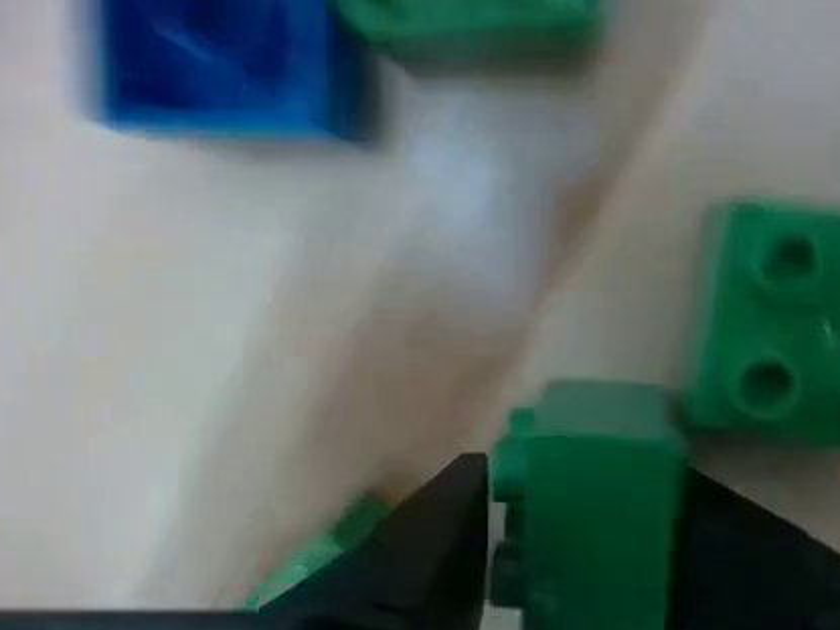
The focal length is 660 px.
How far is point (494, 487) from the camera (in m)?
0.09
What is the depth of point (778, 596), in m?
0.06
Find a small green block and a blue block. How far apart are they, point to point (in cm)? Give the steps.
Small green block: at (527, 43), depth: about 9.3 cm
Blue block: at (215, 67), depth: about 8.8 cm
Gap in the image plane: about 4.3 cm
Depth gap = 9.3 - 8.8 = 0.5 cm
Straight-line distance = sqrt(gap in the image plane^2 + depth gap^2) = sqrt(4.3^2 + 0.5^2) = 4.3 cm
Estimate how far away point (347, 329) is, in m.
0.12
